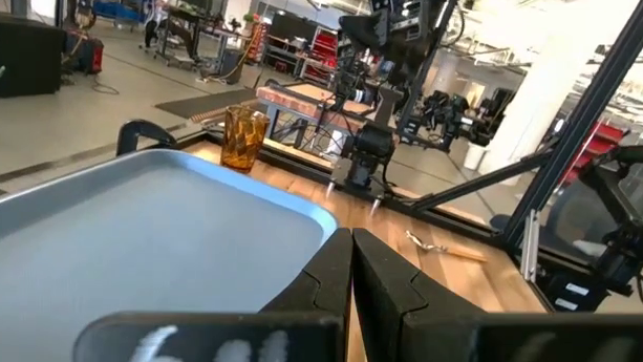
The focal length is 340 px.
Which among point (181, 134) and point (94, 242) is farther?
point (181, 134)

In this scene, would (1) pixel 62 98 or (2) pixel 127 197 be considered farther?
(1) pixel 62 98

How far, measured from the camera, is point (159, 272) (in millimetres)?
365

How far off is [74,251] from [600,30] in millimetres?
5704

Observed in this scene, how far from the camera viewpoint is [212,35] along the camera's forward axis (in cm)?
527.2

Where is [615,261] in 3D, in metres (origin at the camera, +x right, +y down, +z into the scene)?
(0.657, 0.181, 0.745)

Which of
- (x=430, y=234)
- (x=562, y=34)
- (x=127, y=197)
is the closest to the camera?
(x=127, y=197)

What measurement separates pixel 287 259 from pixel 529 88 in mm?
5006

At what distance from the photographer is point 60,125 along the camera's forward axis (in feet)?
8.358

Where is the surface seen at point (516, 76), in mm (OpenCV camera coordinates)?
(2697, -1449, 4662)

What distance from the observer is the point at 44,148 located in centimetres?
218.6

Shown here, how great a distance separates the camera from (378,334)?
74mm

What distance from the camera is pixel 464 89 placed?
4.813 m

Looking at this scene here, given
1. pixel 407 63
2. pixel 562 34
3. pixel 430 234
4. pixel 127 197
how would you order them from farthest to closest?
pixel 562 34
pixel 430 234
pixel 407 63
pixel 127 197

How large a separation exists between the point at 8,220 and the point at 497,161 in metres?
5.192

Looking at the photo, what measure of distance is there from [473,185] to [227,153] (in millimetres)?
523

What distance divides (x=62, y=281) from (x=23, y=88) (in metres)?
3.425

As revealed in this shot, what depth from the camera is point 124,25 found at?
217.02 inches

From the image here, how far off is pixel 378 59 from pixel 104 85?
13.368 ft

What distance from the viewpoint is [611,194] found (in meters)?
0.769

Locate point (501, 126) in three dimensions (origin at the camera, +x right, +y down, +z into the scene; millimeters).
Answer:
(2472, -746, 4625)

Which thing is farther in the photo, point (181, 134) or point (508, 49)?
point (508, 49)

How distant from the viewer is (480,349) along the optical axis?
0.119 ft
